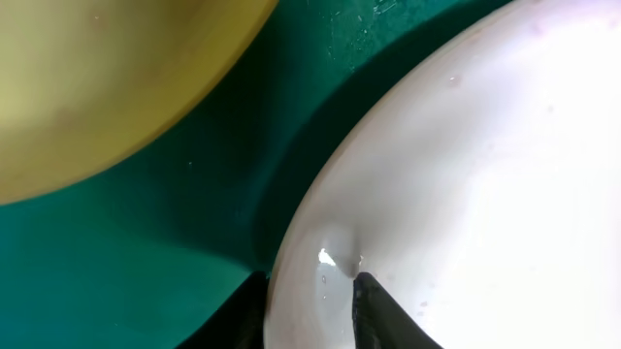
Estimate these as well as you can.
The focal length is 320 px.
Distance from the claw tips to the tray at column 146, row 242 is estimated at 0.051 meters.
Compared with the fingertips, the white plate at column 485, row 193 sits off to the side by 0.052 meters right.
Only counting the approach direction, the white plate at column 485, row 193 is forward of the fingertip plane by 0.010 meters.
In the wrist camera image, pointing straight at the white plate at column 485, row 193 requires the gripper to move up.
